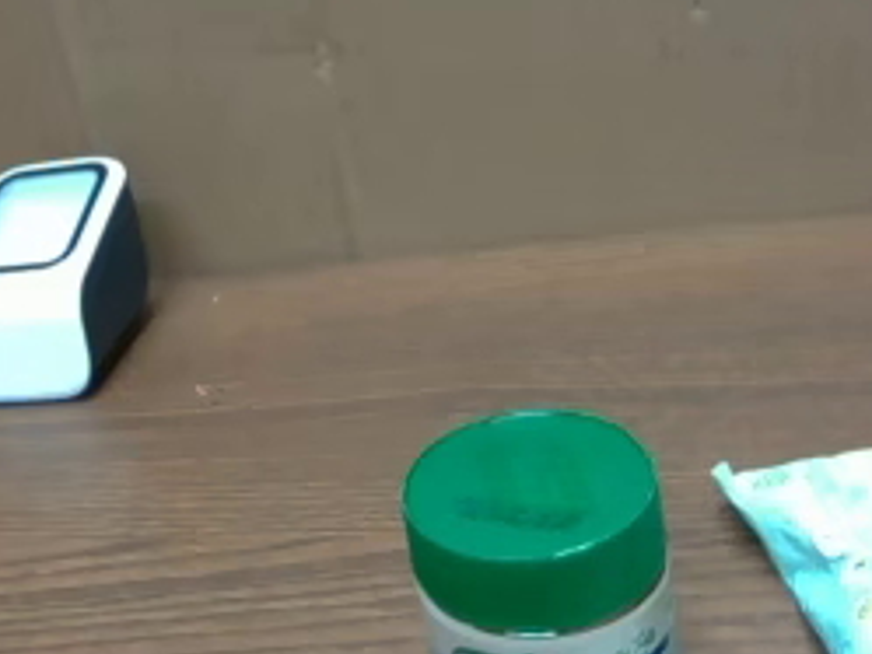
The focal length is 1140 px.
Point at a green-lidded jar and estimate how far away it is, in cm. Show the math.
Location: (530, 491)
Opposite edges: (429, 623), (667, 583)
Size in the image = sqrt((667 - 429)^2 + (623 - 583)^2) = 241 px
True size ≈ 6.0 cm
Depth = focal length * true size / size in the image = 1140 * 6.0 / 241 = 28.4 cm
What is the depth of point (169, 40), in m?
0.628
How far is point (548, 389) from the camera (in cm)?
48.6
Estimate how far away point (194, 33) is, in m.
0.622
